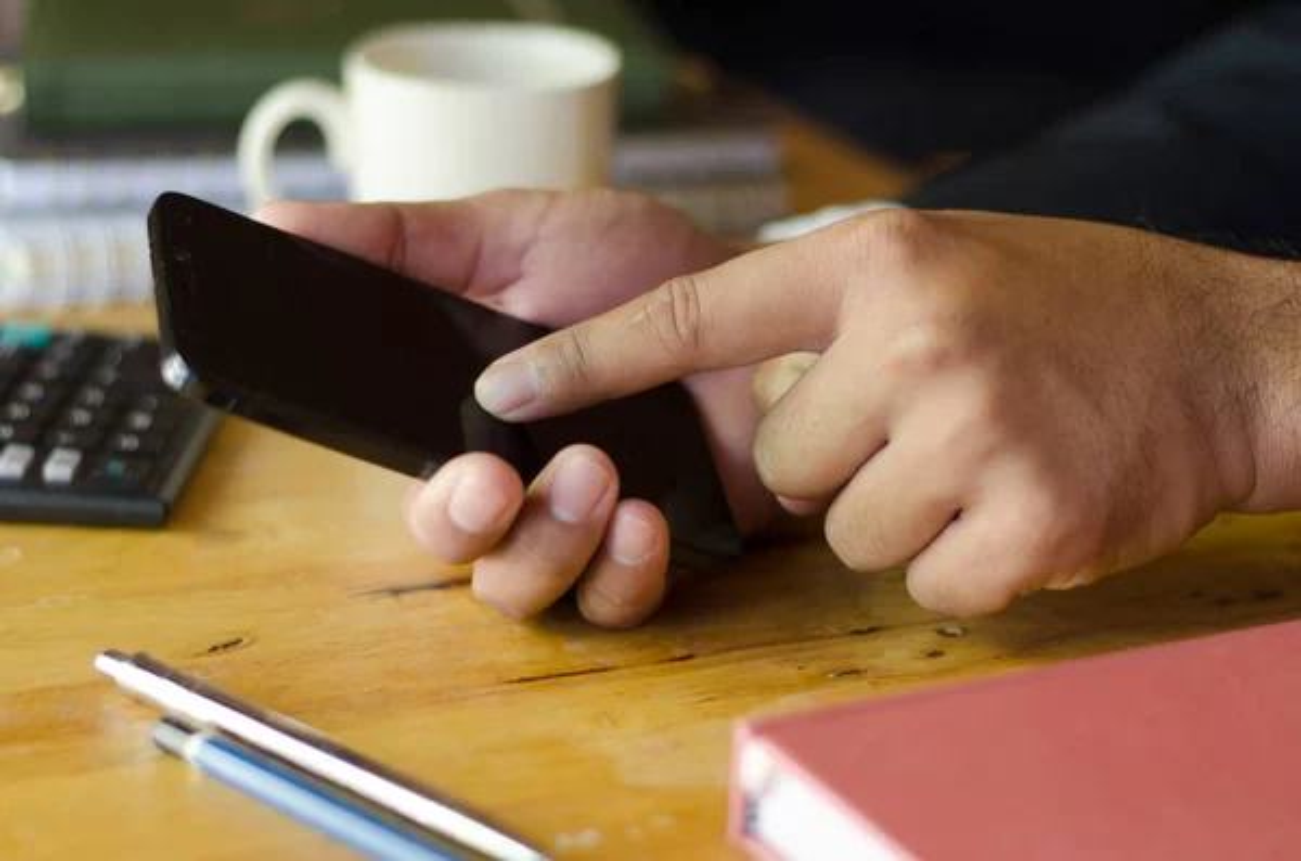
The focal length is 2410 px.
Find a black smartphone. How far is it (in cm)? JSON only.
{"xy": [395, 367], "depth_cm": 51.8}
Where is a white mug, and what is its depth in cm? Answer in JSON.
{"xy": [449, 113], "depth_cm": 69.8}
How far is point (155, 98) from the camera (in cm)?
82.4
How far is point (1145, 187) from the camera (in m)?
0.697
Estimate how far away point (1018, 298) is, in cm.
51.4
